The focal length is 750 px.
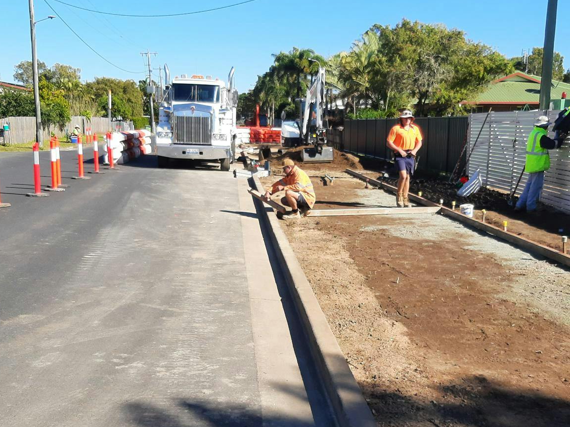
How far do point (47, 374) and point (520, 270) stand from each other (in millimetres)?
5771

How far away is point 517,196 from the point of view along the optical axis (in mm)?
15743

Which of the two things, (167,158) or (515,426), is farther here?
(167,158)

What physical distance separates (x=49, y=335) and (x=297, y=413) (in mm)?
2519

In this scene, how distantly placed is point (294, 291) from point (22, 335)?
2.67 m

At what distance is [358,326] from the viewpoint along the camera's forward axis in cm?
651

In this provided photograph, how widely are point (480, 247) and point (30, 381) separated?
23.2 feet

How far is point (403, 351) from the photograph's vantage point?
229 inches

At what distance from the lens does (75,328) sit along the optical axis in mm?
6455

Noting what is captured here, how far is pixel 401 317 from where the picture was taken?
22.4 feet

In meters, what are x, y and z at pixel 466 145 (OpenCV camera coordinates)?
(4.67, -1.73, 19.29)

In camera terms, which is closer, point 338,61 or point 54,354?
point 54,354

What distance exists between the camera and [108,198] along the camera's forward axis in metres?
16.3

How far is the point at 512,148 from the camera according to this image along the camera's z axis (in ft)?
54.3

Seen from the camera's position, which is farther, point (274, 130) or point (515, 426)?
point (274, 130)

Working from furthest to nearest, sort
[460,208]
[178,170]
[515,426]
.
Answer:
[178,170], [460,208], [515,426]

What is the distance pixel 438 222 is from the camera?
1304 cm

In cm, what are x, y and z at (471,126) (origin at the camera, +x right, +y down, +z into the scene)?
(478, -223, 1925)

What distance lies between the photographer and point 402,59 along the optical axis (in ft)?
163

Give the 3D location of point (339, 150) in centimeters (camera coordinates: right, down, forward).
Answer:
(282, -318, 3845)

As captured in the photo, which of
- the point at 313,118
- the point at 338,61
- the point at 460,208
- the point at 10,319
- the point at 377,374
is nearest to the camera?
the point at 377,374

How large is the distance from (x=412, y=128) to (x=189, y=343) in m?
9.52

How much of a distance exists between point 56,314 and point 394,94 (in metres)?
45.1
